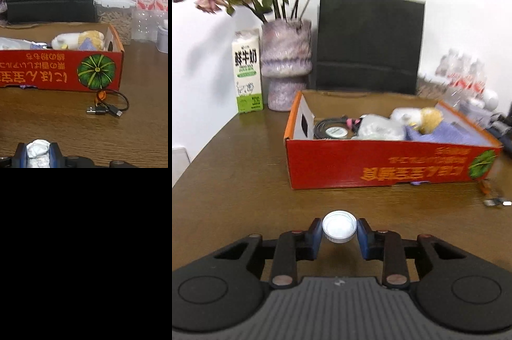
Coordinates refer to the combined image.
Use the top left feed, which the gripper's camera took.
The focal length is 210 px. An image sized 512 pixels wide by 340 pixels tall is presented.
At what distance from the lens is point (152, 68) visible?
0.43 meters

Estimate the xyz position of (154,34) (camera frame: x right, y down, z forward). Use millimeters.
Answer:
(222, -152, 602)

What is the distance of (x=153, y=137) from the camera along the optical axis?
24.0 centimetres

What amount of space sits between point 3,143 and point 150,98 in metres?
0.23

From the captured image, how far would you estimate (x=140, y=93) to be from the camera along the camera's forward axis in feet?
1.10

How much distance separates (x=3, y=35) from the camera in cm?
51.2

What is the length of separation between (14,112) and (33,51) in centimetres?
9.3

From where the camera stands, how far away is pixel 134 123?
264mm

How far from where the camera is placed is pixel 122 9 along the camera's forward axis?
0.53m

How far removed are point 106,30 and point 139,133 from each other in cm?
31.3

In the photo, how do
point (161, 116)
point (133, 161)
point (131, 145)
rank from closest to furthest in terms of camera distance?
1. point (133, 161)
2. point (131, 145)
3. point (161, 116)

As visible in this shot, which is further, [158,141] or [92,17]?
[92,17]

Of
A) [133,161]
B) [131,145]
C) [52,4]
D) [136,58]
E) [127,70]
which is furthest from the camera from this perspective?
[52,4]

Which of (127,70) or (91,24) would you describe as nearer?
(127,70)

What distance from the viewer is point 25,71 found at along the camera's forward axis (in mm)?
315

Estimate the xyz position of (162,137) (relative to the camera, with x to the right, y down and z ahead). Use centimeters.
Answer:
(10.1, 6.3, 24.0)

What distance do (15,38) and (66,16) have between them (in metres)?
0.15

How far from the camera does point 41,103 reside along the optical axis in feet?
0.97

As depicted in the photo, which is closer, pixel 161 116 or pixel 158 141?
pixel 158 141

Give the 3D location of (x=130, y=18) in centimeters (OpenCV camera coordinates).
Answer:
(13.3, -17.7, 54.1)

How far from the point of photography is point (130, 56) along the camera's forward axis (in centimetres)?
49.2

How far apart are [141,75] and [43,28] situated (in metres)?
0.27

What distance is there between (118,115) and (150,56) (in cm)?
28.5
